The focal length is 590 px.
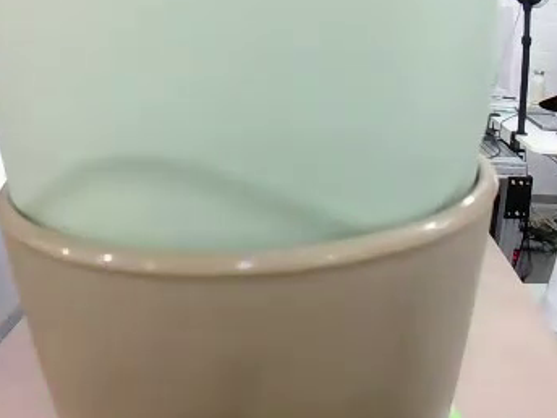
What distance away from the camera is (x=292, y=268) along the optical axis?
64 millimetres

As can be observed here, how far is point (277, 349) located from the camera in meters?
0.07

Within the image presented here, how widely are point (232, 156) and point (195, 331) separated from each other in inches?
0.80

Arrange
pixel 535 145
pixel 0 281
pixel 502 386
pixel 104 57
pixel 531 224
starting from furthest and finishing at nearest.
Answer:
pixel 531 224 > pixel 0 281 > pixel 535 145 > pixel 502 386 > pixel 104 57

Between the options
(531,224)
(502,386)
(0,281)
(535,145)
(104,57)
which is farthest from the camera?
(531,224)

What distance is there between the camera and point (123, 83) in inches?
2.40

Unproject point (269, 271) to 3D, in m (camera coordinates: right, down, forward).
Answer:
(-0.001, 0.007, 0.063)

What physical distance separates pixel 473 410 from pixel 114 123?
51.0 centimetres

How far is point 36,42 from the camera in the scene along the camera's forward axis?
6.2 cm

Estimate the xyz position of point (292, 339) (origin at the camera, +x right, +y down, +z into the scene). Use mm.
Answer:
(2, 15, 67)

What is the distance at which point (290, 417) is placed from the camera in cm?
7.2

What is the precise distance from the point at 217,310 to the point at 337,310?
14 mm

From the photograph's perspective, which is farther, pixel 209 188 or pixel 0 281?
pixel 0 281

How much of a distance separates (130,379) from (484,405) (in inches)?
19.69

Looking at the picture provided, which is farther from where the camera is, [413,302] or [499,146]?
[499,146]

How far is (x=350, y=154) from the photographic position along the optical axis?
0.213ft

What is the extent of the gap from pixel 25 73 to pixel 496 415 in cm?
51.8

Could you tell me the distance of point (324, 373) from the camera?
0.230 ft

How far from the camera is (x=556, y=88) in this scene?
10.690 ft

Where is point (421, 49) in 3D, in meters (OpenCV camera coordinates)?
(0.017, -0.018, 0.064)

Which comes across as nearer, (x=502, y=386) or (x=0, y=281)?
(x=502, y=386)

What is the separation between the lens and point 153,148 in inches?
2.48
